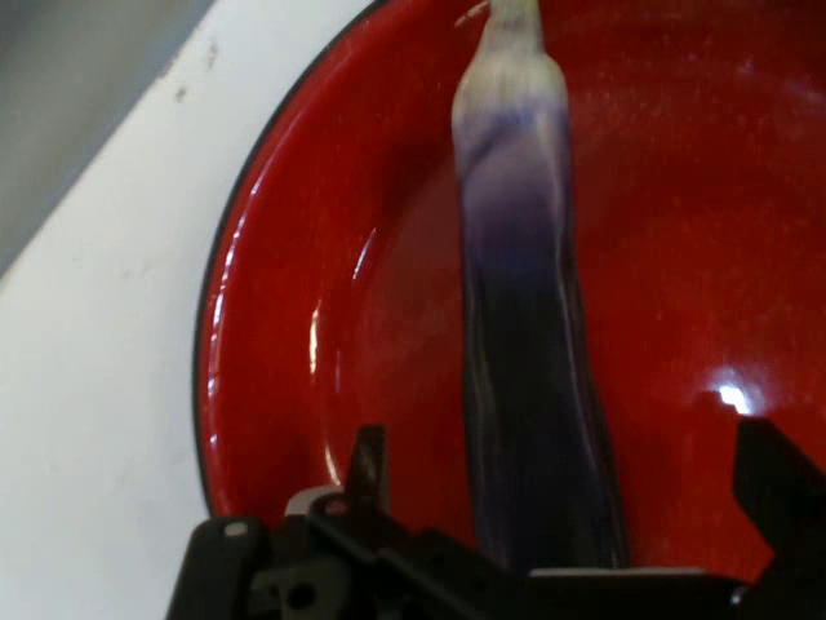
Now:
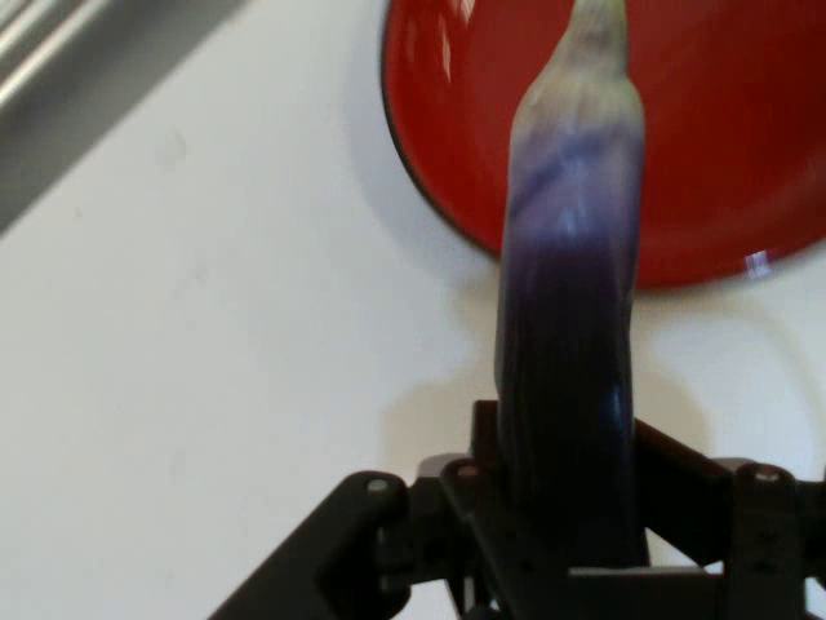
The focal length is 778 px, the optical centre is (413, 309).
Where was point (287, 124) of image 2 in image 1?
[109, 486]
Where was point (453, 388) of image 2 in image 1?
out of view
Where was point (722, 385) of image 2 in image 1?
out of view
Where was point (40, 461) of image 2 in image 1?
out of view
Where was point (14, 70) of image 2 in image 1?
out of view
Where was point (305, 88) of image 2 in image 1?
[128, 423]
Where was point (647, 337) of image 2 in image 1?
out of view
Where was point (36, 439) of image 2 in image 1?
out of view
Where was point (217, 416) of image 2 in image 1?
out of view
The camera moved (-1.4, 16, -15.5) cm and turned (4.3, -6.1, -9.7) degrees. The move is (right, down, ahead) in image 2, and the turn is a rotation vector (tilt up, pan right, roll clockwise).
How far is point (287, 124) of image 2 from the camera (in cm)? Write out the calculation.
Same point in image 1: (109, 486)
Lens distortion: small
Corrected for the turn = (109, 486) rotated by (-4.3, 6.1, 9.7) degrees = (167, 494)
Disparity in y = 494 - 124 = 370 px
Pixels from centre = 494 - 309 = 185 px
Depth = (focal length * move down - pixels from centre * move ahead) / disparity = (778 * 16 - 185 * (-15.5)) / 370 = (12448 - (-2867.5)) / 370 = 15315.5 / 370 = 41.4 cm
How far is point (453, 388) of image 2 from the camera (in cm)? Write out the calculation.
Same point in image 1: out of view, so can't triangulate
Depth ~ 36.9 cm
